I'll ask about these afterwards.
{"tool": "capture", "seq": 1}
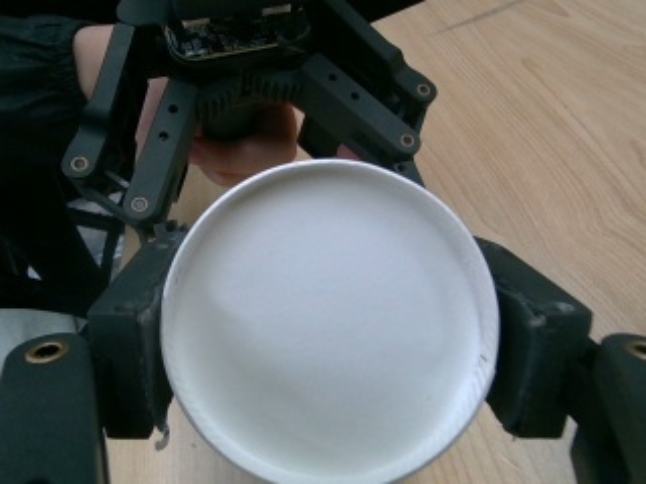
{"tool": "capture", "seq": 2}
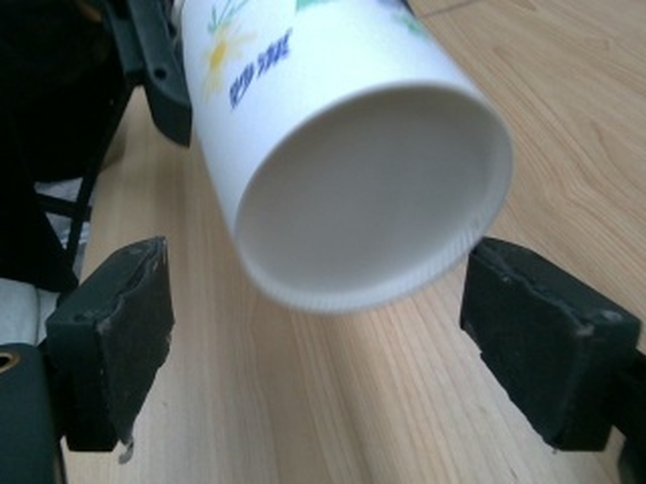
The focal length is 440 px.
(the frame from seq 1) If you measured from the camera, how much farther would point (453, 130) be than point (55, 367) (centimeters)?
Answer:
26.6 centimetres
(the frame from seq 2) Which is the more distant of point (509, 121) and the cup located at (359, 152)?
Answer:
point (509, 121)
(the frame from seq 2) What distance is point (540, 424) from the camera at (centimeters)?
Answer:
7.8 centimetres
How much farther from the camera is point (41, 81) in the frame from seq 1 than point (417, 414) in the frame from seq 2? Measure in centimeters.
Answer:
3.4 centimetres
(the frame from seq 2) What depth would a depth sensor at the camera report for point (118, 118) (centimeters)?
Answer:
35.1 centimetres
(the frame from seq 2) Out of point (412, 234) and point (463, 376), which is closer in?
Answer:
point (412, 234)
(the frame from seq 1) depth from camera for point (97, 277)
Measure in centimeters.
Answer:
46.9 centimetres
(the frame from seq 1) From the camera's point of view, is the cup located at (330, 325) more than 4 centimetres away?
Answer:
yes
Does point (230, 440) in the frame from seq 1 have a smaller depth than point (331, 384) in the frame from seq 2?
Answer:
yes
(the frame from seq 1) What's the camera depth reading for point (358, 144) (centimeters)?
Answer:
15.7 centimetres
